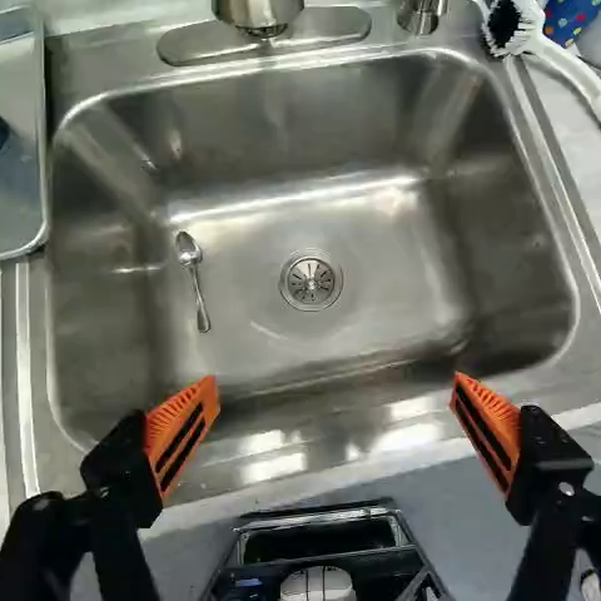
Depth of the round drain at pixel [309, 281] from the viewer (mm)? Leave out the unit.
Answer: 534
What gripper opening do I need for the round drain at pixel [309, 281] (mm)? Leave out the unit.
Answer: 104
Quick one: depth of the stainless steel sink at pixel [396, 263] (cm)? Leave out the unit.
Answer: 54.0
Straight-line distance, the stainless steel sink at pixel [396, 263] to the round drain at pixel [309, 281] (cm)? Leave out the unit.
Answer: 15.8
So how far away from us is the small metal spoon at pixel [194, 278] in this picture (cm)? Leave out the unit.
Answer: 51.7
